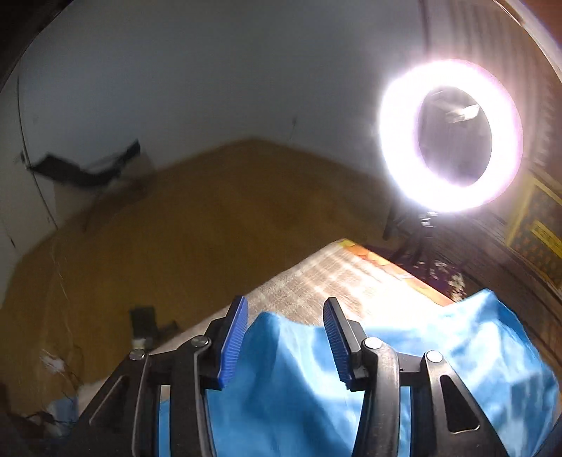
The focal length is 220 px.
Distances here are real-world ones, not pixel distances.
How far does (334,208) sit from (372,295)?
79.6cm

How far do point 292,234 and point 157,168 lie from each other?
1.735 m

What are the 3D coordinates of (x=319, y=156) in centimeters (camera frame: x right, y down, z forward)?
(29.8, -66.8, 157.6)

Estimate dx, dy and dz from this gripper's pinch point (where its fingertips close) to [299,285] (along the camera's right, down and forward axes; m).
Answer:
(0.029, 0.039, 0.236)

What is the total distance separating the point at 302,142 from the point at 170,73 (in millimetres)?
1416

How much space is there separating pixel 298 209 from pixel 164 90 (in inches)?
67.05

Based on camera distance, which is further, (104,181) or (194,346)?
(104,181)

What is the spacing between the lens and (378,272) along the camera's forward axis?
0.349m

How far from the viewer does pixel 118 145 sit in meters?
1.445

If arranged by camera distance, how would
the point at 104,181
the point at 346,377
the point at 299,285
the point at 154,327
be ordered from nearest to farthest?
the point at 346,377 → the point at 299,285 → the point at 154,327 → the point at 104,181

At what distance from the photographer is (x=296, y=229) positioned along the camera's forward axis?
95.8 centimetres

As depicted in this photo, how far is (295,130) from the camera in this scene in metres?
1.619

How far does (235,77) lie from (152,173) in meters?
1.265

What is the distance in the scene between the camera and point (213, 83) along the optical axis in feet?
5.119

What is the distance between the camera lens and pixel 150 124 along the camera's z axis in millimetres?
1525

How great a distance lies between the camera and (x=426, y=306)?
270 millimetres

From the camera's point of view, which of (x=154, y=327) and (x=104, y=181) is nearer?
(x=154, y=327)

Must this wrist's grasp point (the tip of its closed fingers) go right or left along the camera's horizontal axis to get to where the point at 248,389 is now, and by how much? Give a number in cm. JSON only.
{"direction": "left", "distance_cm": 4.1}

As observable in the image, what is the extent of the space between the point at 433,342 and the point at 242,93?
228.7 centimetres

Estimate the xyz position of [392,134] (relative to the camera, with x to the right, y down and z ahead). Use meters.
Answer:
(0.163, -0.158, 0.258)

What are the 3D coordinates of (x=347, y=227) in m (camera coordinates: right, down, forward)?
(0.301, -0.065, 0.946)

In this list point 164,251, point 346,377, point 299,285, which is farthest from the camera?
point 164,251

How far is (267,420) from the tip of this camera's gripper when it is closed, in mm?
180

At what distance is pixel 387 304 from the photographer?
29.1 cm

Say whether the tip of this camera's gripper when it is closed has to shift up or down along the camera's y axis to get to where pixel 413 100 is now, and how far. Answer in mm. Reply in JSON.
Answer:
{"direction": "up", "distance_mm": 242}

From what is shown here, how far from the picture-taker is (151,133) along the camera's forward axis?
5.195 feet

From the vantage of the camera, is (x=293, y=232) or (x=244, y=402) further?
(x=293, y=232)
